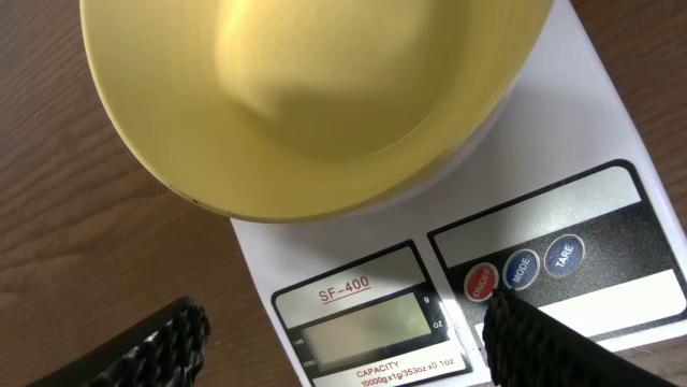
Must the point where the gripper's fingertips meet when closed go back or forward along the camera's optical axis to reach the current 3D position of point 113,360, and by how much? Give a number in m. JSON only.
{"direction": "back", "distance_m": 0.035}

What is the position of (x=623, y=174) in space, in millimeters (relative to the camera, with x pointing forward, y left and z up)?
(111, -89, 6)

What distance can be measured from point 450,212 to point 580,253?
0.045m

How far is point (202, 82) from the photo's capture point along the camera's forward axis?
0.122 metres

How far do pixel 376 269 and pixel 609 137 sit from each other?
91 mm

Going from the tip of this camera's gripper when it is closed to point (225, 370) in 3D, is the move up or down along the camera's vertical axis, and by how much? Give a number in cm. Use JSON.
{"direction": "down", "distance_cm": 6.1}

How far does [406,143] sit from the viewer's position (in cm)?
10.9

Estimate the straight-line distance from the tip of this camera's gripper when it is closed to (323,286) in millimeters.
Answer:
50

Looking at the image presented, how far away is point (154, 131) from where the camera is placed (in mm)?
98

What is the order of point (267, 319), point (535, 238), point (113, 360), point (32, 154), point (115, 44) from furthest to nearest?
point (32, 154)
point (267, 319)
point (535, 238)
point (115, 44)
point (113, 360)

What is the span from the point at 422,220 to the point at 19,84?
0.285 meters

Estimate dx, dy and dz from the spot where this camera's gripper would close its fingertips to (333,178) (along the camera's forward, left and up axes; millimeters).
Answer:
(11, 3, 38)

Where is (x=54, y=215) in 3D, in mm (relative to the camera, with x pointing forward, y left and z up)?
(228, 193, -14)

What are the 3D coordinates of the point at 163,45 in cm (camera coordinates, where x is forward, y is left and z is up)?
(11.2, 5.9, 4.8)

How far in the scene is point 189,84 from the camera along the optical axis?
0.384ft

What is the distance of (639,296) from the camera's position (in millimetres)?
114

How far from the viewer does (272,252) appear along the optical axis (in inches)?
5.93

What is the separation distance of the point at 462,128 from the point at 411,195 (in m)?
0.065

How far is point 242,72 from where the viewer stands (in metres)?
0.130

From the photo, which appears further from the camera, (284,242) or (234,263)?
(234,263)

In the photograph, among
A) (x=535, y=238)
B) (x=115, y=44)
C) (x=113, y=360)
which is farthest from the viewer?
(x=535, y=238)

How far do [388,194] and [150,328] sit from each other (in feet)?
0.187

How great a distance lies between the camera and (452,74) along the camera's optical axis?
10.5 cm

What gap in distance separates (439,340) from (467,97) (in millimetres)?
94

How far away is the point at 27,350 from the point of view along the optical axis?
0.240 m

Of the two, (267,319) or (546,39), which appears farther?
(267,319)

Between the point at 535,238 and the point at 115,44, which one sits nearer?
the point at 115,44
